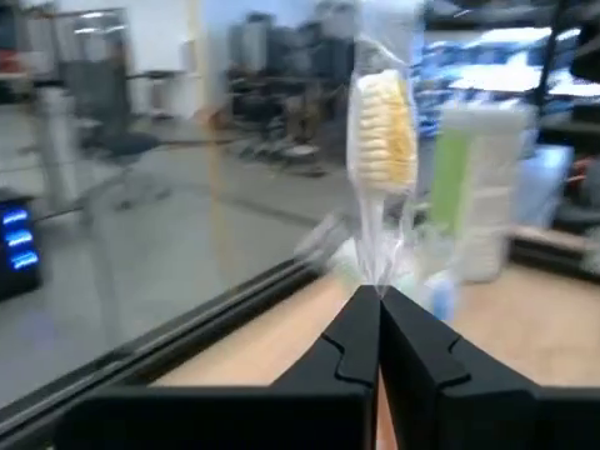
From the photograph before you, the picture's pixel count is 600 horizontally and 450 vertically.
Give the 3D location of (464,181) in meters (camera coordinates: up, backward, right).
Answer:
(0.050, -0.451, 0.190)

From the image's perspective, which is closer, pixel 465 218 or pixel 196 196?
pixel 465 218

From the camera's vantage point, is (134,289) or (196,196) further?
(196,196)

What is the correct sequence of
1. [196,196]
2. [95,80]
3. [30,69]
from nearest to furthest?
[30,69] → [95,80] → [196,196]

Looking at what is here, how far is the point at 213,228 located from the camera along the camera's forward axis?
9.614 feet

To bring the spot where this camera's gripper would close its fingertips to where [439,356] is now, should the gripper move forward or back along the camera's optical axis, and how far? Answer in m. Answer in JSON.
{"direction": "back", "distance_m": 0.043}

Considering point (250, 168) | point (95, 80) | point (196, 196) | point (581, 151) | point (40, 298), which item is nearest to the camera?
point (581, 151)

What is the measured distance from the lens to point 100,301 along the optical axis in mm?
2004

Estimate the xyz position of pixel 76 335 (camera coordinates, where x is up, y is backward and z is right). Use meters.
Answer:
(-0.458, -1.748, -0.917)

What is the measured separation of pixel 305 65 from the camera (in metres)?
4.35

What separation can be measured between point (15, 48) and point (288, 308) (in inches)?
109.18

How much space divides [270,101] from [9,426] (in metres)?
4.37

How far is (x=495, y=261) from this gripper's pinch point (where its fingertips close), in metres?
0.44

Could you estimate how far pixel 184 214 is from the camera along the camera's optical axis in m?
3.20

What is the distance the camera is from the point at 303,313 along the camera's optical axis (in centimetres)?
43.1

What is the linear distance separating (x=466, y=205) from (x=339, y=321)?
421mm

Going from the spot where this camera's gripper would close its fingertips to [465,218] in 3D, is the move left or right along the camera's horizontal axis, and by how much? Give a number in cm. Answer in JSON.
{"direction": "right", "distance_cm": 17.6}

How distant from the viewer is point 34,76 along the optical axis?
254.5 centimetres

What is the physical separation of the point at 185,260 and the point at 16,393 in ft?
3.60

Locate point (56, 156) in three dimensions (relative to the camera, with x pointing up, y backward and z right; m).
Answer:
(0.474, -2.968, -1.682)

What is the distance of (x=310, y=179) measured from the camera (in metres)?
4.25

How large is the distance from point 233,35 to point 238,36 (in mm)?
49

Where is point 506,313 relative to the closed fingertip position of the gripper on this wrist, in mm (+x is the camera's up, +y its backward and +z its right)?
(-78, -318, 209)

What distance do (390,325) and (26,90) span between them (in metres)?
3.06

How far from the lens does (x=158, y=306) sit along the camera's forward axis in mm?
1964

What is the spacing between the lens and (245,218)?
314.3cm

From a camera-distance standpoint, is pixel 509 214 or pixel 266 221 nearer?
pixel 509 214
